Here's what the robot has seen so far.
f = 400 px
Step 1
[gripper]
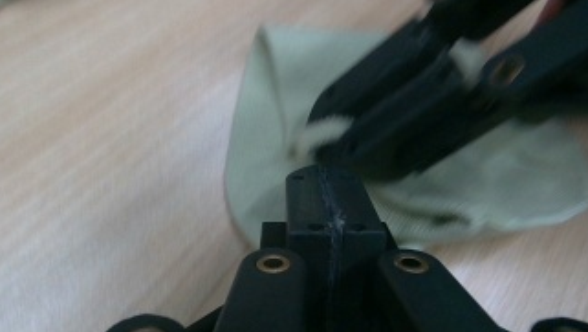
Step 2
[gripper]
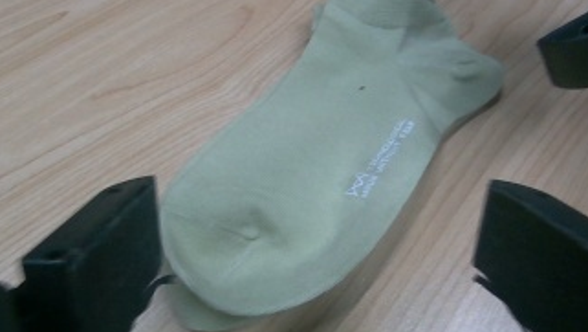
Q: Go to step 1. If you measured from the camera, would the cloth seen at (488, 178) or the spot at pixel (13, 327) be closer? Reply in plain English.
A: The spot at pixel (13, 327), it seems.
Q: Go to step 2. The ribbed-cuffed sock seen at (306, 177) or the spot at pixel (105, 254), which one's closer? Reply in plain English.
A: The spot at pixel (105, 254), it seems.
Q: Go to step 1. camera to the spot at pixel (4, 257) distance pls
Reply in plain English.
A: I'd say 9.8 cm.
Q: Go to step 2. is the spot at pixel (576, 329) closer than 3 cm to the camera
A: no
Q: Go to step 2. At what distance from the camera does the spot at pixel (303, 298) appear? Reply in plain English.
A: Close to 13.4 cm.
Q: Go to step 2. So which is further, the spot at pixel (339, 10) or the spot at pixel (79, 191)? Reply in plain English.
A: That's the spot at pixel (339, 10).
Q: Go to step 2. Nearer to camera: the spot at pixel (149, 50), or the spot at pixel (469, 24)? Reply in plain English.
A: The spot at pixel (149, 50) is closer to the camera.
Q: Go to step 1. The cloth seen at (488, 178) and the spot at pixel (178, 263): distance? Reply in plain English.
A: Just about 9.9 cm.
